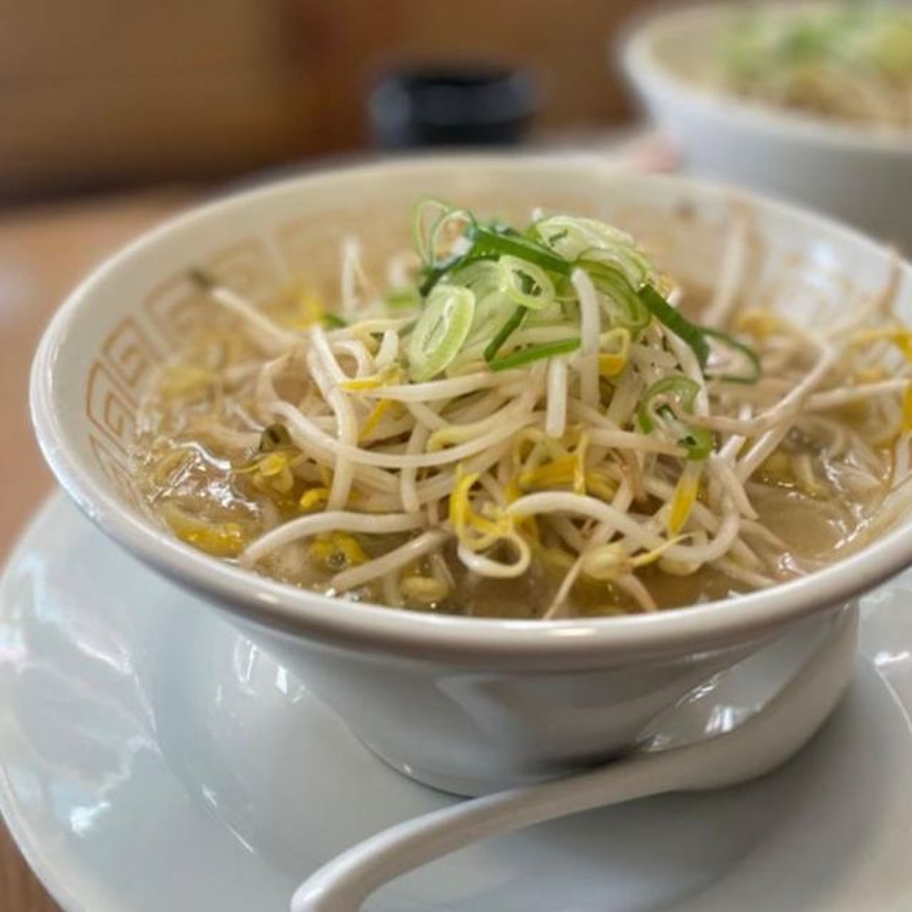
[request] how far is pixel (242,738) from pixel (785,224) in real life
[reply] 23.1 centimeters
[request] how far is pixel (861,358) from the white spoon at (599,784) in real life
[reply] 16.6 centimeters
[request] For this image, is the camera closer to pixel (861,358) or not, when compared with the white spoon? Yes or no?
[reply] no
[request] Let me know the depth of pixel (785,224).
[reply] 54.9 centimeters
[request] Estimate the distance from the camera to pixel (242,738).
[reply] 44.7 centimeters
[request] How far off is pixel (204,775) from whoever took this picture?
[reply] 43.1 centimeters
